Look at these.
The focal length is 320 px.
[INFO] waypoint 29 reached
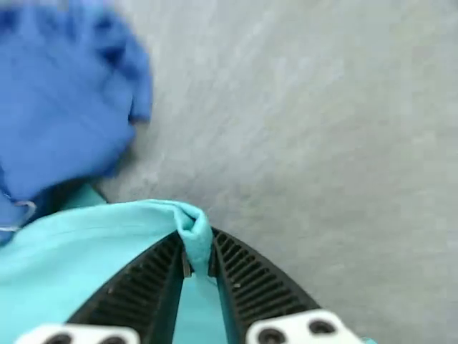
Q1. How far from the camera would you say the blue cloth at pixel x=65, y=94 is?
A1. 201 mm

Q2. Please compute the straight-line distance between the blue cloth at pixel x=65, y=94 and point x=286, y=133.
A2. 175 mm

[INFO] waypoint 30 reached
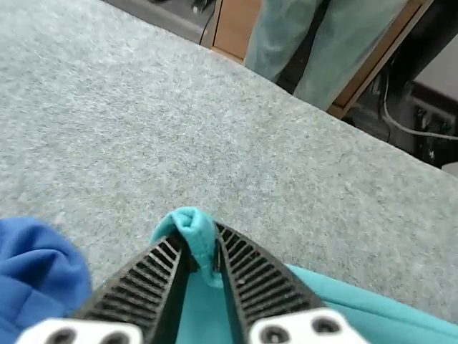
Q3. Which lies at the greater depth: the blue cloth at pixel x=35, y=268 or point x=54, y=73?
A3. Point x=54, y=73

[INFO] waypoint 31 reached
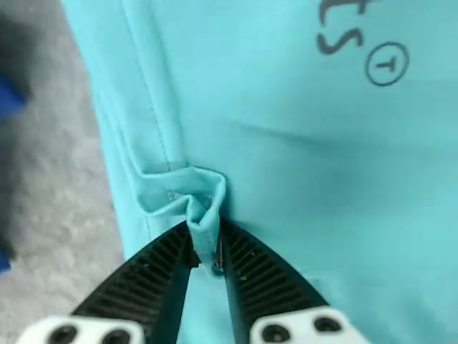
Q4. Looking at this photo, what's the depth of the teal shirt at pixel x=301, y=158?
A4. 108 mm

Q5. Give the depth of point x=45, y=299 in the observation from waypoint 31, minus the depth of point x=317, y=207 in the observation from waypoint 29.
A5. -139 mm

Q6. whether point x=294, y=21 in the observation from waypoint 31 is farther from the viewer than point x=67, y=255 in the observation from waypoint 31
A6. No

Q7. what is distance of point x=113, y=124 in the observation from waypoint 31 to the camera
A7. 105 mm

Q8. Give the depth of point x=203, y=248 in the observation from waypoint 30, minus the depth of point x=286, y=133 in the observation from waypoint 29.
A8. -167 mm

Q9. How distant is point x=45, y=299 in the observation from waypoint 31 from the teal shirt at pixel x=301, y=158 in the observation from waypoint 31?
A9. 139 mm

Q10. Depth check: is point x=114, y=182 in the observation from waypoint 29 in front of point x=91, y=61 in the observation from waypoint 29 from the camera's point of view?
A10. No

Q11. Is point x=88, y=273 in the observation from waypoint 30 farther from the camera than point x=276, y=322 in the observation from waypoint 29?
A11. Yes

